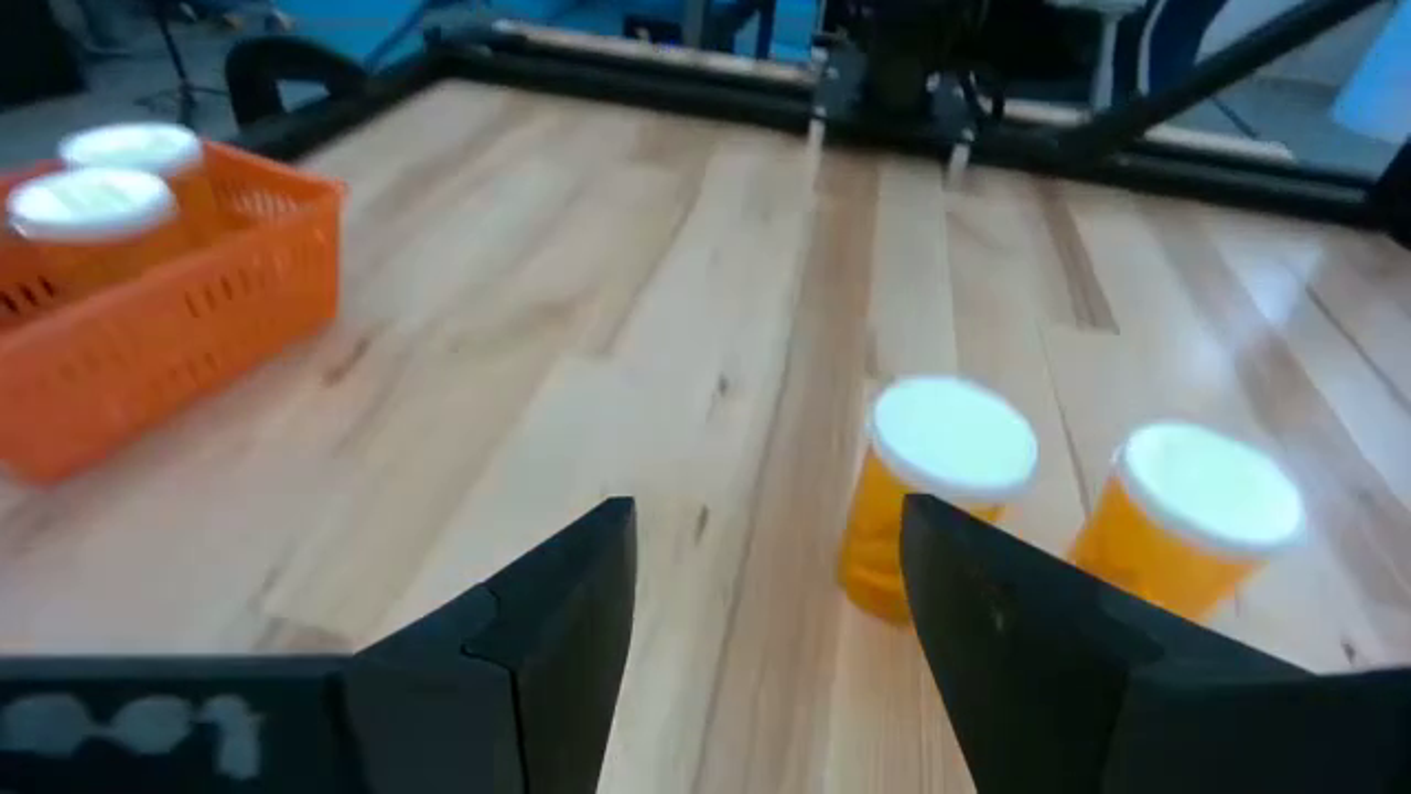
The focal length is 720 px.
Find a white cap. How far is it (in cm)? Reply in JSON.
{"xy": [953, 437], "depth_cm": 18.9}
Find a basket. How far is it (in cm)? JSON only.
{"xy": [115, 353], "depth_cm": 22.8}
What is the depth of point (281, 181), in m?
0.296
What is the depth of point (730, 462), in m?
0.269
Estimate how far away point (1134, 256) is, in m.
0.436
